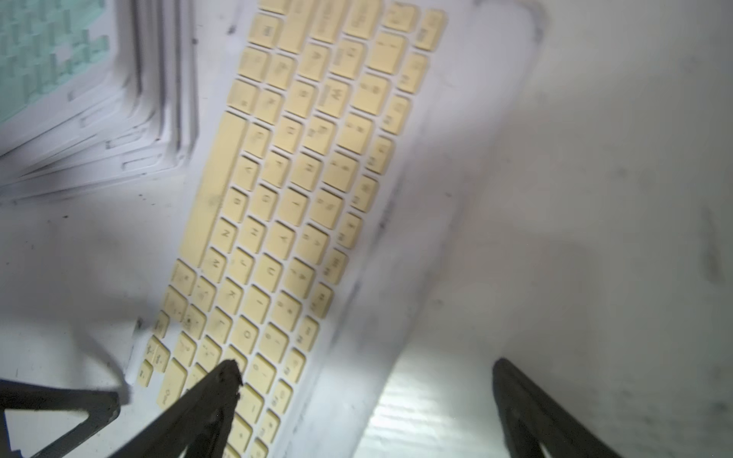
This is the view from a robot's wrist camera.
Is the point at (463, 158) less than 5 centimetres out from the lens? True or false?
false
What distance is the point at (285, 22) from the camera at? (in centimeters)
13.4 centimetres
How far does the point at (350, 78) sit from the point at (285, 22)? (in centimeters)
5.1 centimetres
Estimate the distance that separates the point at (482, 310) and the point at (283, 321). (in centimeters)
9.4 centimetres
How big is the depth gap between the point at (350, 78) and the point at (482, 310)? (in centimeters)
2.1 centimetres
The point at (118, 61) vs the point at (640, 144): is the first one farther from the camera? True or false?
true
